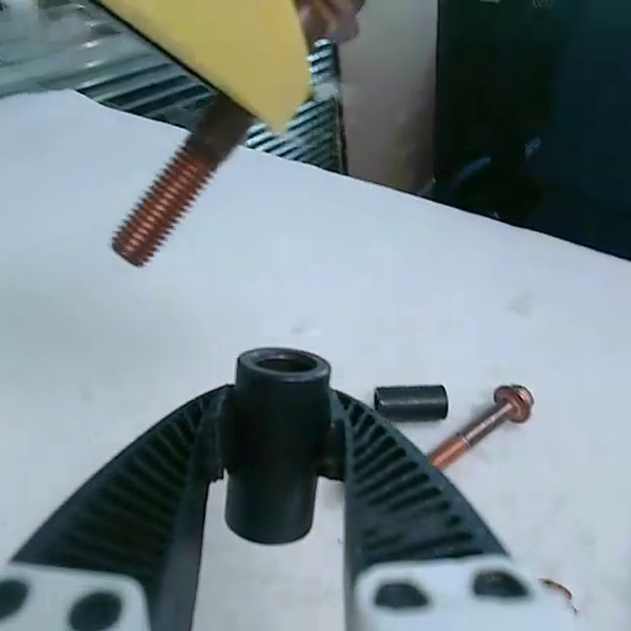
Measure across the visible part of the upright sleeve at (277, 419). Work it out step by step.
Real size ≈ 4.2 cm
Edge pixels: (273, 347), (284, 543)
Size in the image = √((284 - 273)² + (543 - 347)²) = 196 px
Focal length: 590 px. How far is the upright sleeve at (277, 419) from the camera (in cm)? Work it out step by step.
Distance from the camera = focal length × real size / size in the image = 590 × 4.2 / 196 = 12.6 cm
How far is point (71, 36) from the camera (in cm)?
80.8
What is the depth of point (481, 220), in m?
0.501
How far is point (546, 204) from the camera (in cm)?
47.5
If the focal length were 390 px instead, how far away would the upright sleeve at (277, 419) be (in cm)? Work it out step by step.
Distance from the camera = focal length × real size / size in the image = 390 × 4.2 / 196 = 8.4 cm
